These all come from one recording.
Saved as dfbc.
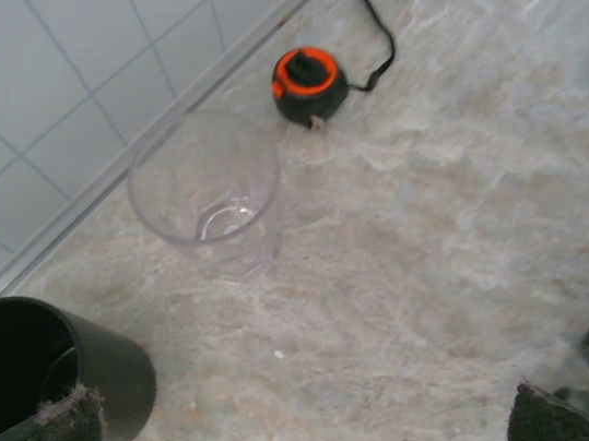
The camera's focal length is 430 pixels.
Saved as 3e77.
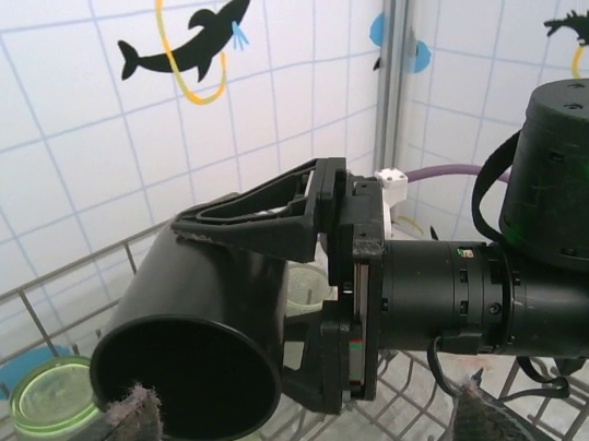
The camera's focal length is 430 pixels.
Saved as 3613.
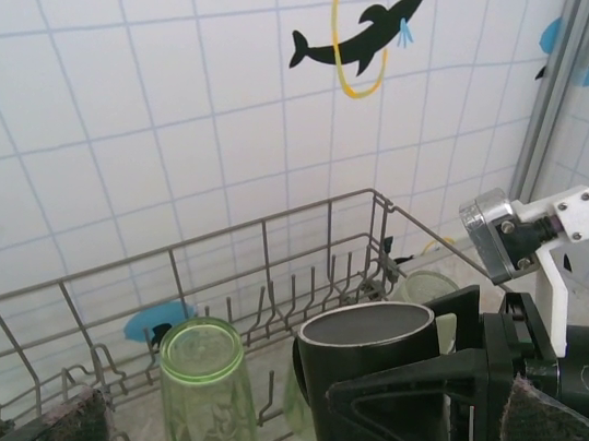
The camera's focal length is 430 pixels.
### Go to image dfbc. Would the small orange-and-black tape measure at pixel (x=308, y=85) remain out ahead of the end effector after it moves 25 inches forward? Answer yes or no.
no

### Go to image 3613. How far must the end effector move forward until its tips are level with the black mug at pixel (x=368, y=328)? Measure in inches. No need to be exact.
5 inches

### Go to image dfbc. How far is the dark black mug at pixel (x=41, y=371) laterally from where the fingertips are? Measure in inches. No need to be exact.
left 7 inches

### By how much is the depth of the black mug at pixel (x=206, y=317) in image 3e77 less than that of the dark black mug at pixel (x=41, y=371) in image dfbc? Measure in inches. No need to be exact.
4 inches

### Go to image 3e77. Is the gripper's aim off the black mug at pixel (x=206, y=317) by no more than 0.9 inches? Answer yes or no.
no

